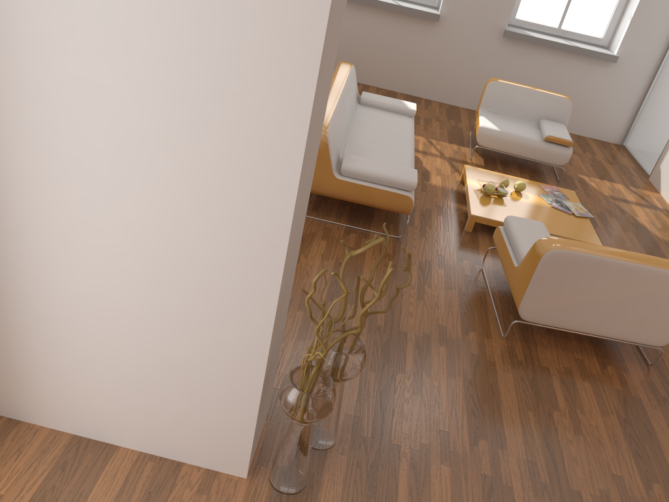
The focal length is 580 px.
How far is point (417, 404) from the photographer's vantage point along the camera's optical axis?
2.75 m

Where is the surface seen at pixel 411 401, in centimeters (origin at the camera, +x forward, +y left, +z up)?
(277, -37, -72)

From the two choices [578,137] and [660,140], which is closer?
[660,140]

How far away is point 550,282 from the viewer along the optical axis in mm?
3071

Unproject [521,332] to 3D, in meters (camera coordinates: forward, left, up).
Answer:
(3.42, -1.10, -0.48)

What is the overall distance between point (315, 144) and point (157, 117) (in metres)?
0.48

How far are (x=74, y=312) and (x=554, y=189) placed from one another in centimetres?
425

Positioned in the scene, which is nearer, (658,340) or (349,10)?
(658,340)

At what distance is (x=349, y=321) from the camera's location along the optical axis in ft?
10.5

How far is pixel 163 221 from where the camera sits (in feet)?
5.60

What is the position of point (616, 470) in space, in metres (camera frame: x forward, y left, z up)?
(2.64, -1.29, -1.00)

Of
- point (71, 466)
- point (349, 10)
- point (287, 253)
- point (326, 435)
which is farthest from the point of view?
point (349, 10)

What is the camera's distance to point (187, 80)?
58.3 inches

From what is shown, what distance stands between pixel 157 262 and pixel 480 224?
3246mm

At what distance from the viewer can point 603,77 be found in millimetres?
6887

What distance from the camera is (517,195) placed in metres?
4.79

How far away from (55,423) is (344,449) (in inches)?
45.4

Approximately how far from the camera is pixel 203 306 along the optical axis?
1845 millimetres

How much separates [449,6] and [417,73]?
831 millimetres

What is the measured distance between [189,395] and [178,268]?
1.74 ft

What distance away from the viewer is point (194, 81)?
1.48 meters

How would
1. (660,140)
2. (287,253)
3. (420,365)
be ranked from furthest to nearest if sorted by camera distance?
(660,140) → (420,365) → (287,253)

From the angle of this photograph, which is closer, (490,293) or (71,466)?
(71,466)
